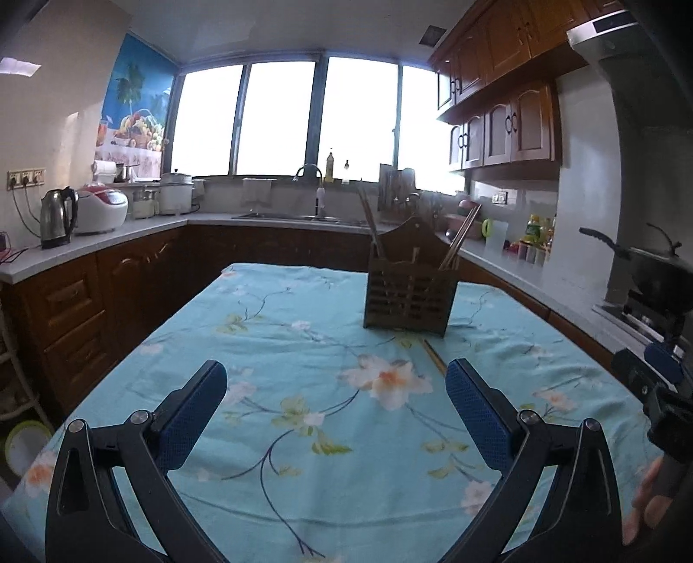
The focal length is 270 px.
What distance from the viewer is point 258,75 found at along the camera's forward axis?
1.702 m

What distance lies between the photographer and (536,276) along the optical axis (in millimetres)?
717

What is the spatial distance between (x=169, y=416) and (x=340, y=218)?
6.172 ft

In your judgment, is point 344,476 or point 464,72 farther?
point 464,72

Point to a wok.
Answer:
[650, 270]

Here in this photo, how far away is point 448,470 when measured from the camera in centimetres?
17.3

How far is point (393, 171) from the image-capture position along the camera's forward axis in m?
1.614

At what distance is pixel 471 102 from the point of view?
1.181 meters

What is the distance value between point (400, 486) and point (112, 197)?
4.412 ft

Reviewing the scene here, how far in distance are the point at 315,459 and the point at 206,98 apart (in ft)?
8.549

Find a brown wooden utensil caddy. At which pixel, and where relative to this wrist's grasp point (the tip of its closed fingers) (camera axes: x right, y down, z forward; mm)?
(410, 286), offset (118, -32, 270)

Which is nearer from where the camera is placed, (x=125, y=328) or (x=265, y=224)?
(x=125, y=328)

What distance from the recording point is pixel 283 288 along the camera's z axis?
1.847 ft

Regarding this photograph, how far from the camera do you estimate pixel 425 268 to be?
38.8 centimetres

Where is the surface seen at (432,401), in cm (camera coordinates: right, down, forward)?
(11.0, 13.0, 26.4)

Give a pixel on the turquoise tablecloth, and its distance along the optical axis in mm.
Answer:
[302, 337], 379 mm

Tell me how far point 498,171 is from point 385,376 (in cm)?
153.6

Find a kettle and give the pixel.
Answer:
(56, 216)

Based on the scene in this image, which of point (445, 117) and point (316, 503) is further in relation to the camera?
point (445, 117)

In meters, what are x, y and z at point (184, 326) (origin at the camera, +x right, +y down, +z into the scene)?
(-0.228, 0.063, 0.361)

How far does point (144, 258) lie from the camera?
1014 mm
